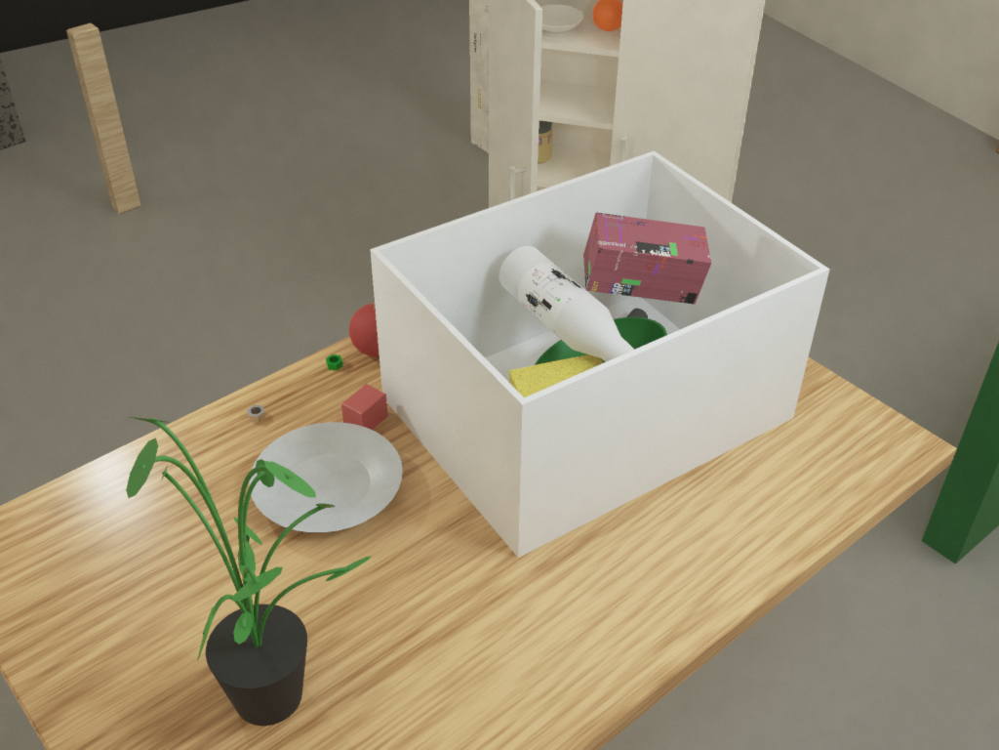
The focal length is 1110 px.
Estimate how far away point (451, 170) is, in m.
3.27
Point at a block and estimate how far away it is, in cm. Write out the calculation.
Position in the image: (365, 407)
Edge pixels: (348, 423), (383, 394)
Size in pixels = √((383 - 348)² + (423 - 394)²) = 45 px
Real size ≈ 5.4 cm
Distance = focal length × real size / size in pixels = 1110 × 5.4 / 45 = 133.2 cm
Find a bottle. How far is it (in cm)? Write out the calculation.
Position in the image: (562, 304)
Edge pixels: (548, 327), (583, 288)
Size in pixels = √((583 - 548)² + (327 - 288)²) = 52 px
Real size ≈ 5.9 cm
Distance = focal length × real size / size in pixels = 1110 × 5.9 / 52 = 125.9 cm
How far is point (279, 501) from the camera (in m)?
1.23
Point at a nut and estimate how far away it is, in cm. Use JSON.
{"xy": [256, 416], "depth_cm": 132.9}
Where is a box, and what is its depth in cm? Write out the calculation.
Position in the image: (646, 258)
Edge pixels: (585, 250), (709, 267)
Size in pixels = √((709 - 585)² + (267 - 250)²) = 125 px
Real size ≈ 13.9 cm
Distance = focal length × real size / size in pixels = 1110 × 13.9 / 125 = 123.4 cm
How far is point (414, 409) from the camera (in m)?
1.29
